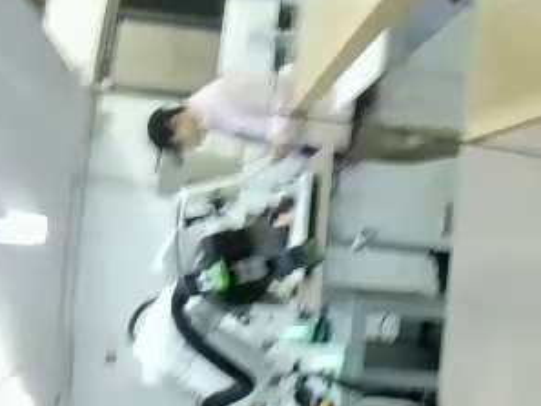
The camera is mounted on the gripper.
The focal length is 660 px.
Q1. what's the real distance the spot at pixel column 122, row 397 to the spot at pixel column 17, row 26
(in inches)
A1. 138.6 in

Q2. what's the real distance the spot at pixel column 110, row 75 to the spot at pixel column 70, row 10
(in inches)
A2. 30.1 in

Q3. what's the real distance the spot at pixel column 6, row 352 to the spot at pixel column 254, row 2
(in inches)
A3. 124.7 in

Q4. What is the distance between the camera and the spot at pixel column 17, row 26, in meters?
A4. 3.807 m

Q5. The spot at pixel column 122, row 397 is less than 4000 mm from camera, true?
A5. no

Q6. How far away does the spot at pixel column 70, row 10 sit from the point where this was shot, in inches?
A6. 210.3 in

